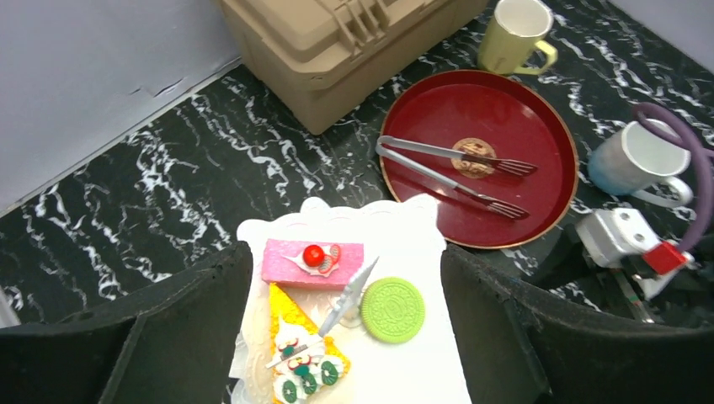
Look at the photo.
So that the arms' paths don't cross, which object should the right-hand arm in the image handle, the pink cake or the green round cookie? Return JSON.
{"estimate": "the green round cookie"}
Suppose the camera were aimed squarely at the pink cake. Which way, left or right, should it pan to center the green round cookie? Return JSON.
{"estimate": "right"}
